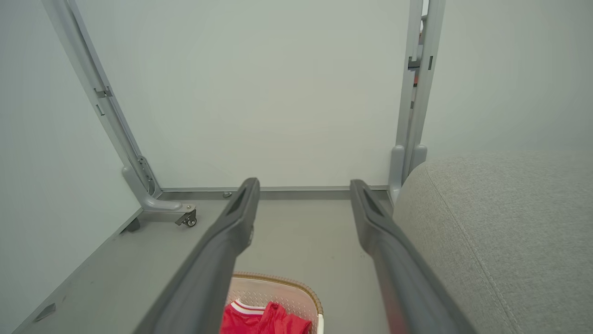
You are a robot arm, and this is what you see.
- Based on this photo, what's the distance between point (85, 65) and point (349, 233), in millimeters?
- 953 mm
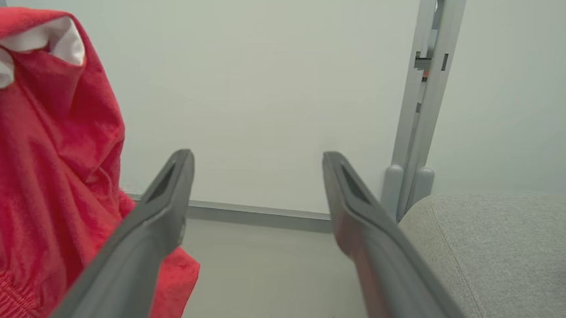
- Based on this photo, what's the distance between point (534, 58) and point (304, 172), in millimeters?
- 507 mm
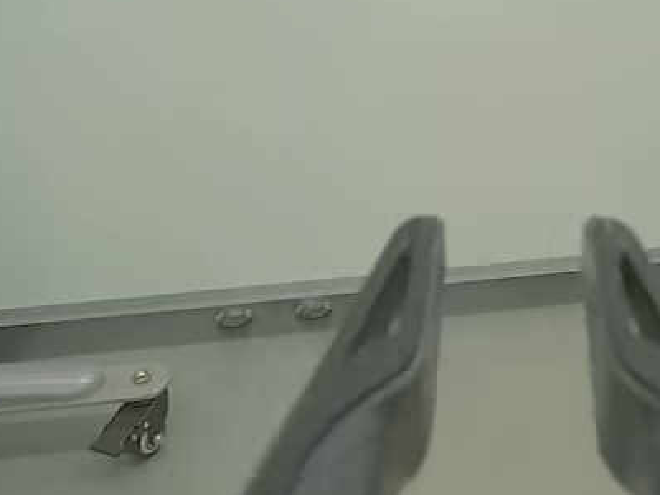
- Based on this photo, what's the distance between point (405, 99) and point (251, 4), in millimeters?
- 158 mm
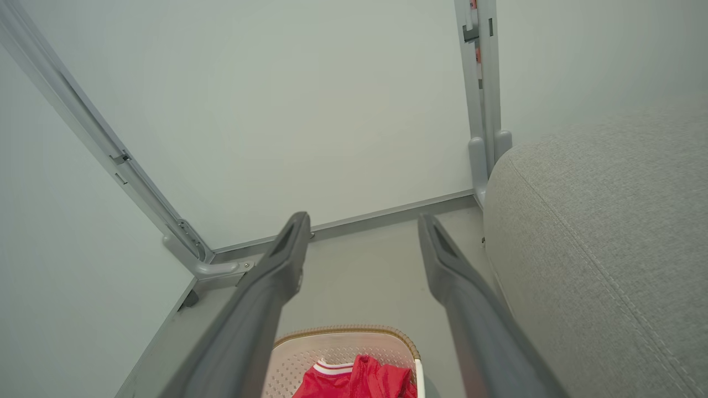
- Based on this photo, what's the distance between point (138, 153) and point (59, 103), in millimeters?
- 207 mm
